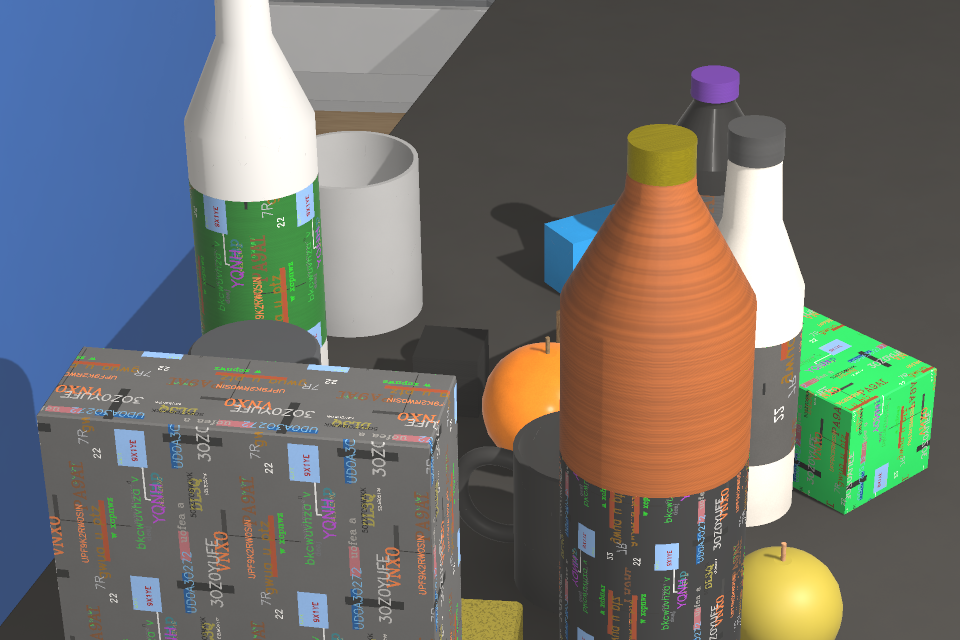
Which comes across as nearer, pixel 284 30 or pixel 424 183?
pixel 424 183

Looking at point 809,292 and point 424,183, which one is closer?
point 809,292

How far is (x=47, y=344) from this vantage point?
2.00 m

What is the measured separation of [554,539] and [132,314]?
3.554 feet

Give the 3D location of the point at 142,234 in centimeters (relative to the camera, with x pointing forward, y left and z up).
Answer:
(217.2, 32.7, 8.3)

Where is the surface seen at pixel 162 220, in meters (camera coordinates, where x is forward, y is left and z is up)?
(2.215, 0.314, 0.098)

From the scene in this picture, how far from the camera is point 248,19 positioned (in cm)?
125.7

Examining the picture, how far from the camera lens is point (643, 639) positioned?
1038 mm

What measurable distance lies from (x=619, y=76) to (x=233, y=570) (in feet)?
3.05

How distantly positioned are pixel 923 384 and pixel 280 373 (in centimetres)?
44.1

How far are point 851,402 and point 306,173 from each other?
1.109ft

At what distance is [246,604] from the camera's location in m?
0.99

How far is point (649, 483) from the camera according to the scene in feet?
3.27

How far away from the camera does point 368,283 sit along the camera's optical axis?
1435 mm

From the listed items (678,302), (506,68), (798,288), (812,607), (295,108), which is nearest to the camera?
(678,302)

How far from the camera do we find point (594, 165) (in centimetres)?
167.8

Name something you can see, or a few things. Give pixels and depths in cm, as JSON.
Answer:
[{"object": "bottle", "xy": [655, 412], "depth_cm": 97.9}]

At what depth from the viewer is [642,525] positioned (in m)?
1.01
